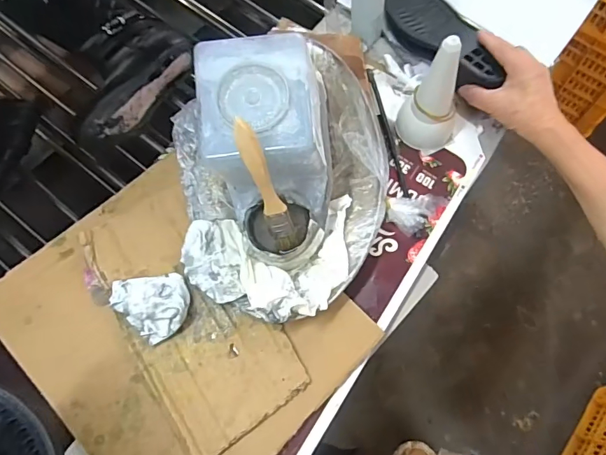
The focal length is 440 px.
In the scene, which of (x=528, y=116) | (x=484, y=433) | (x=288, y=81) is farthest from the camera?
(x=484, y=433)

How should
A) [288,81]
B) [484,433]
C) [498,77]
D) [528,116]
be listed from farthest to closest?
[484,433], [498,77], [528,116], [288,81]

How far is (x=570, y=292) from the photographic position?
1176 mm

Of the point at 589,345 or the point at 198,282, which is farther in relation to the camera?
the point at 589,345

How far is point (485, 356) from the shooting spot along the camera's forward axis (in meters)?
1.170

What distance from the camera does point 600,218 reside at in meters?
0.369

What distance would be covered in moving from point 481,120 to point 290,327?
33.7 cm

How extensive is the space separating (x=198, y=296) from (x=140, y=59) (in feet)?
1.009

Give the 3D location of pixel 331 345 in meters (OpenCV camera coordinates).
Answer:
(0.032, 0.117, 0.441)

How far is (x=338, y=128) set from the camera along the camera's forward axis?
1.633ft

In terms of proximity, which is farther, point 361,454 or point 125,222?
point 361,454

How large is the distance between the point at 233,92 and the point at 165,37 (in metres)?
0.282

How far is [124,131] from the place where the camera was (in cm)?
57.6

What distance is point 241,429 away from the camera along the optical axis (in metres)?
0.416

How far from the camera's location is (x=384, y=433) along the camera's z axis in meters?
1.175

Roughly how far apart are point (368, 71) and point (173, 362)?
0.399 m

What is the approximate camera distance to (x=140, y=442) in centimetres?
42.4

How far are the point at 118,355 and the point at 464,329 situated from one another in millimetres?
987

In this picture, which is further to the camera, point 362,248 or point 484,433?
point 484,433

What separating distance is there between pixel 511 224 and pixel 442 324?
14.67 inches

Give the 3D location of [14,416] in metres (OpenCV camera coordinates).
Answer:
(-0.192, 0.127, 0.334)

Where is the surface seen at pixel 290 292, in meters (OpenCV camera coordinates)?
(-0.009, 0.062, 0.432)

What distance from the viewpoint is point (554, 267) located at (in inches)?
46.97
